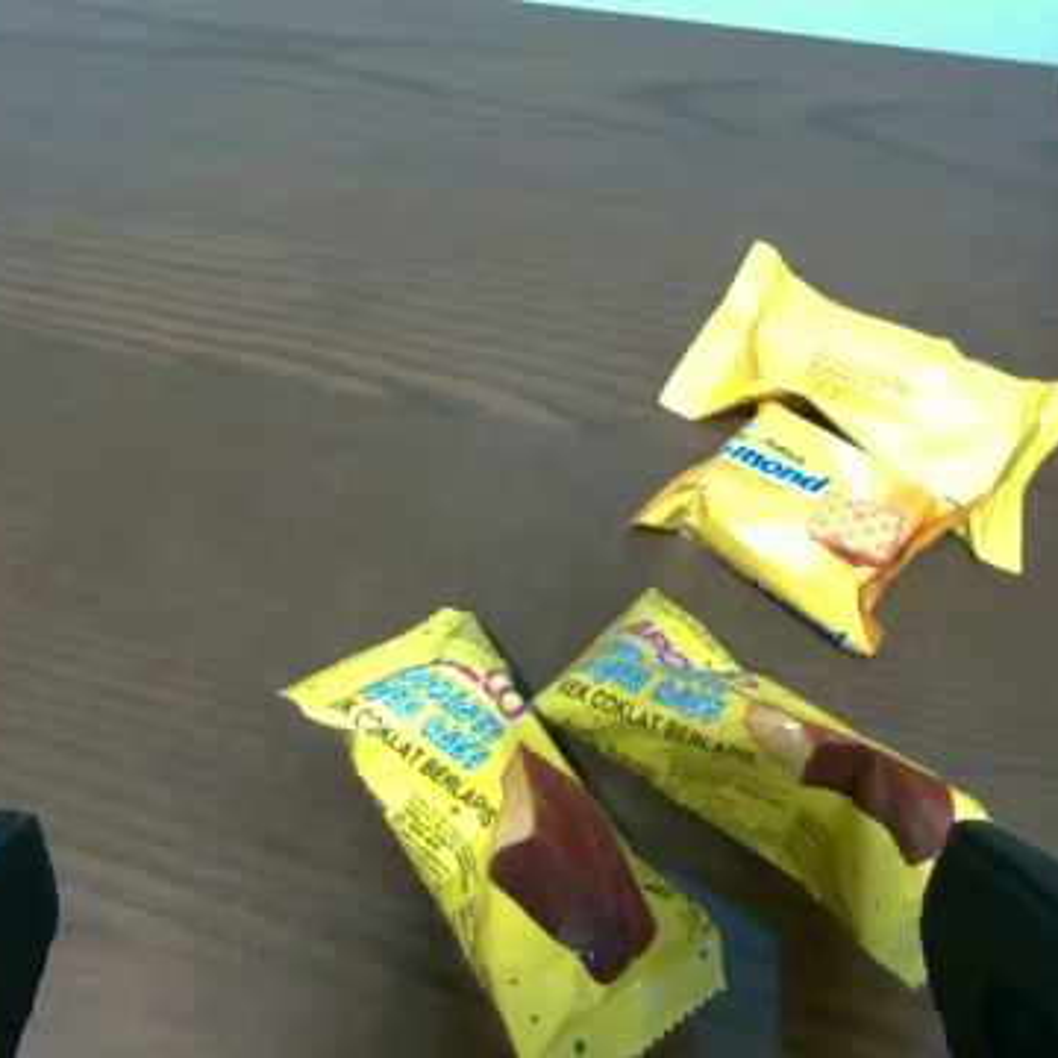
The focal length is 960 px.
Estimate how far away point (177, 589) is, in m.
0.267
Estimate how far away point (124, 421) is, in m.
0.311
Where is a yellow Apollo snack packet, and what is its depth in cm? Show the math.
Pixel: (956, 421)
Edges: (704, 327), (1032, 472)
Size in the image = √((1032 - 704)² + (472 - 327)²) = 359 px
Actual size ≈ 10.9 cm
Depth = focal length × actual size / size in the image = 960 × 10.9 / 359 = 29.1 cm
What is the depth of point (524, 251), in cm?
38.2
